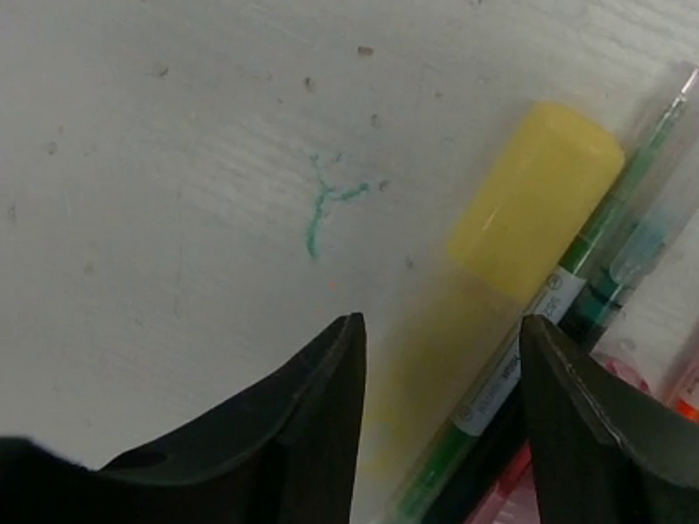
Q: distance between the surface at (425, 390) and the surface at (172, 58)?
~0.103 m
Q: distance between the surface at (374, 463) and the surface at (245, 441)?
~0.110 m
Q: distance between the surface at (371, 465) and the surface at (528, 364)?
~0.072 m
Range to the surface at (172, 58)?
~0.169 m
Is the distance from the camera to the surface at (528, 364) greater than the distance to the surface at (374, 463)?
nope
Depth comparison between the surface at (245, 441) and the surface at (425, 390): which is farther?
the surface at (425, 390)
